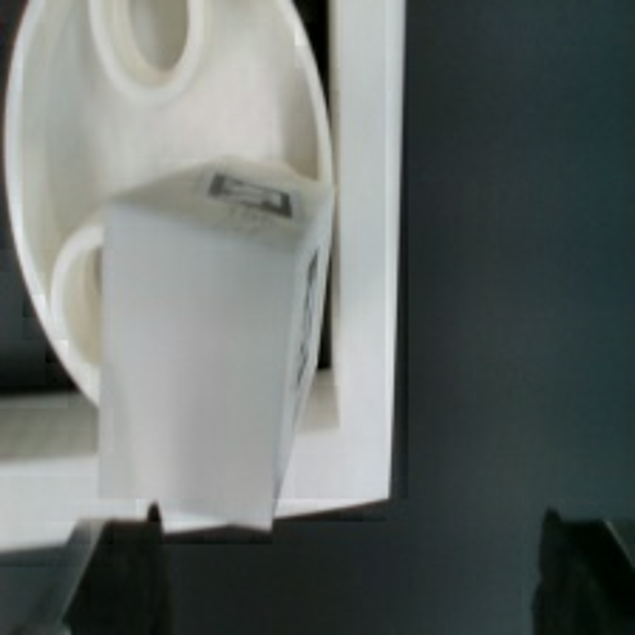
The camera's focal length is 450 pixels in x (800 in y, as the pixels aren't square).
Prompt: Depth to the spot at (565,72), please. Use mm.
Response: 177 mm

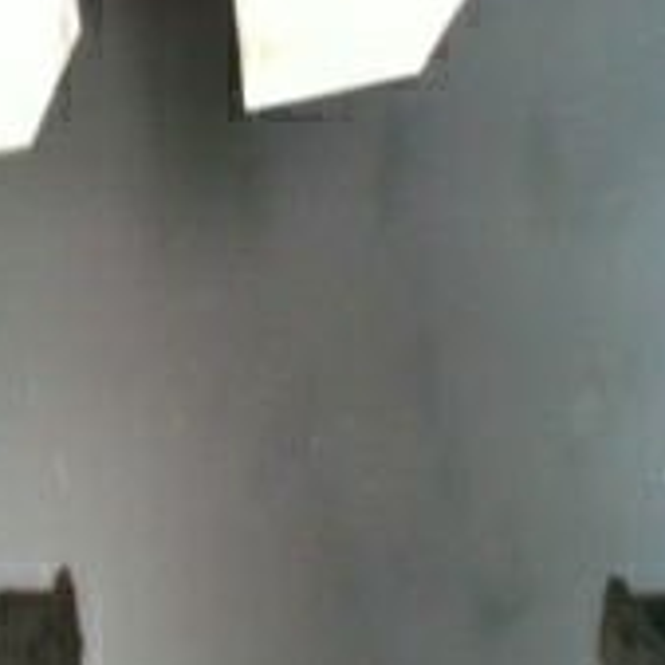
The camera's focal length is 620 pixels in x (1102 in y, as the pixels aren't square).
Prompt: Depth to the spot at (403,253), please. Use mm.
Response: 131 mm

